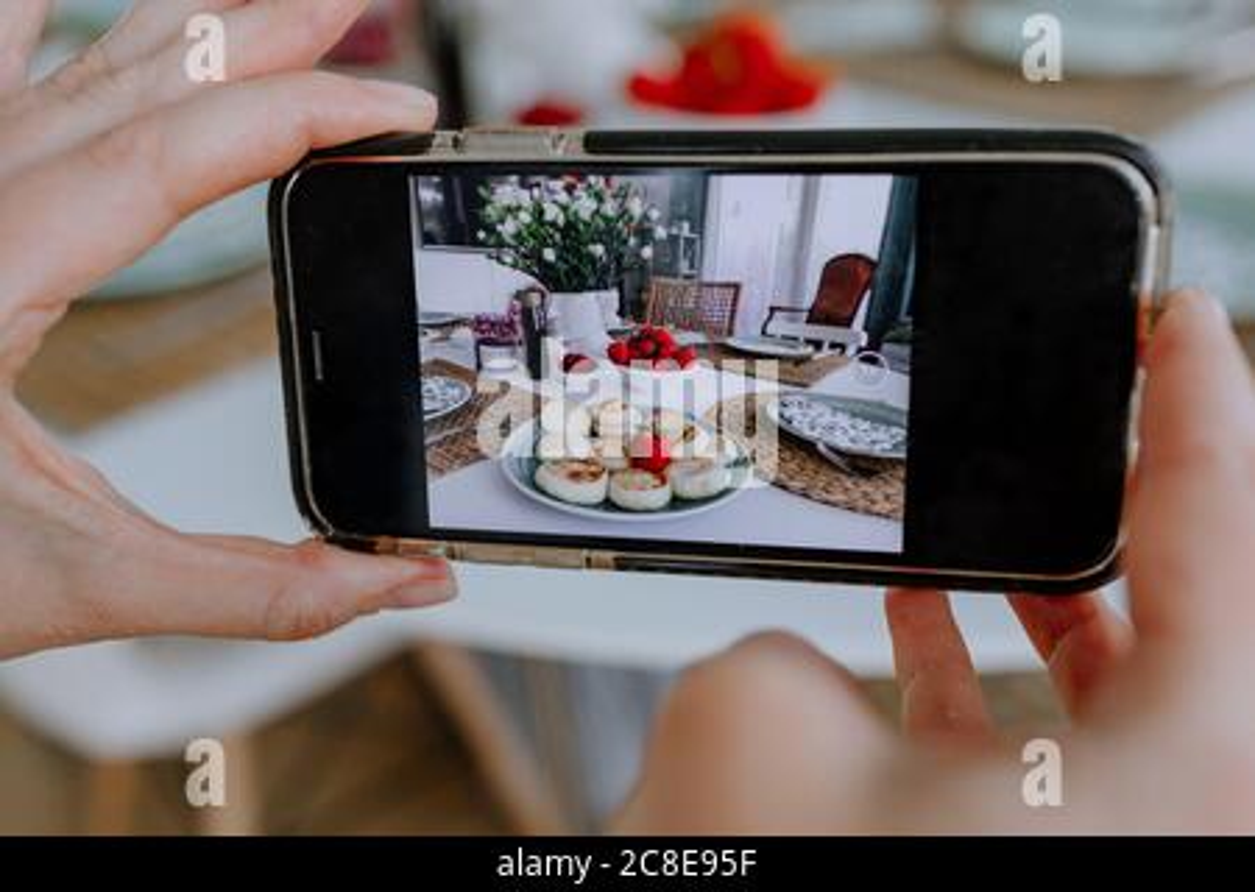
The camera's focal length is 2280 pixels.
- Which would the camera see as farther away: the blurred red object @ column 734, row 73 or the spot at pixel column 653, row 349?
1) the spot at pixel column 653, row 349
2) the blurred red object @ column 734, row 73
- 2
- distance from camera to the spot at pixel column 322, row 90?
1) 97 centimeters
2) 393 centimeters
3) 195 centimeters
- 1
- is the spot at pixel column 51, row 517 further away than 200 centimeters from cam
1) Yes
2) No
- 2
